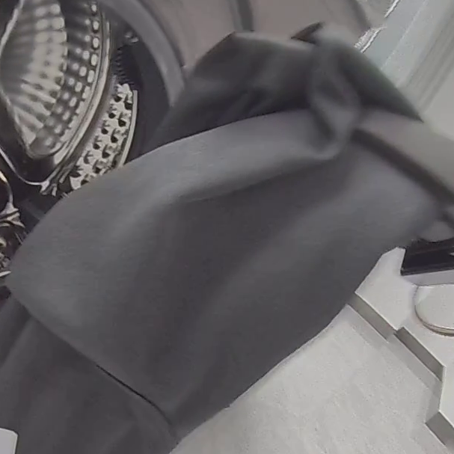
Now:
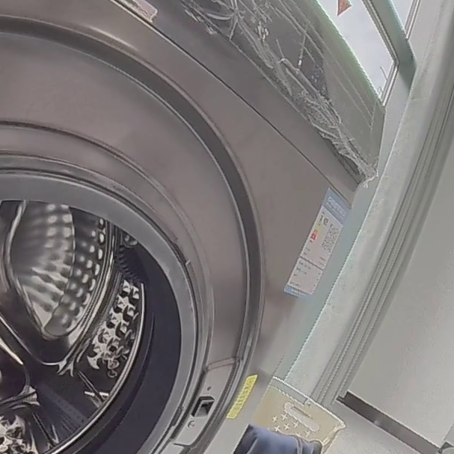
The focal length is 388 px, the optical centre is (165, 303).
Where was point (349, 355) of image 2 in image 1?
hidden
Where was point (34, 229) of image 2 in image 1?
[24, 36]
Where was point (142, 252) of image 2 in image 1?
[141, 51]
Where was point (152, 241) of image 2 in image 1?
[153, 37]
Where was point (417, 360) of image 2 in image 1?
hidden
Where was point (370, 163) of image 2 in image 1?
[379, 13]
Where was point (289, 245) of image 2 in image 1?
hidden
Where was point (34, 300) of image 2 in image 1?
[21, 116]
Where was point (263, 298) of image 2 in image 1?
hidden
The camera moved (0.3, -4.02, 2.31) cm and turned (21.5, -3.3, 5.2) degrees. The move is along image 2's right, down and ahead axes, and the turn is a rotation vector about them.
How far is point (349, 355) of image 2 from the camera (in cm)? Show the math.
Match in image 1: hidden, so can't triangulate
Depth by eye ≈ 200.1 cm
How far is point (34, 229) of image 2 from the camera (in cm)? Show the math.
Match in image 1: (24, 36)
Lens distortion: too large to triangulate
Depth by eye ≈ 50.6 cm
